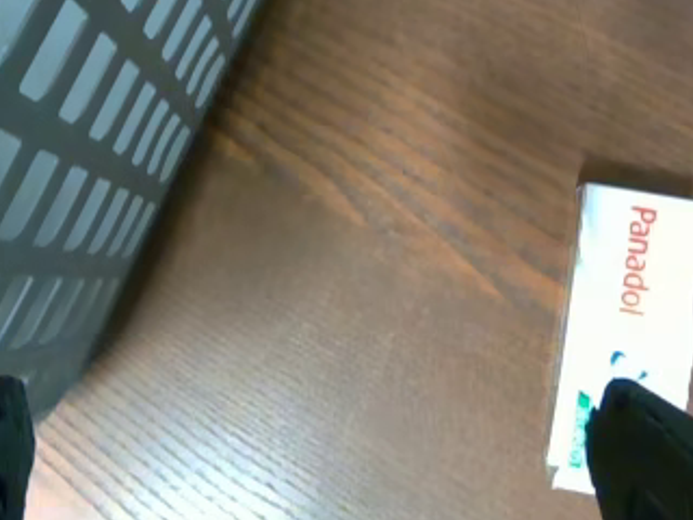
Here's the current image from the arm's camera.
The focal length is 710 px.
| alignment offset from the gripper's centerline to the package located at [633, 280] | 0.136m right; 0.095m down. |
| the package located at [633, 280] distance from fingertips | 0.236m. |
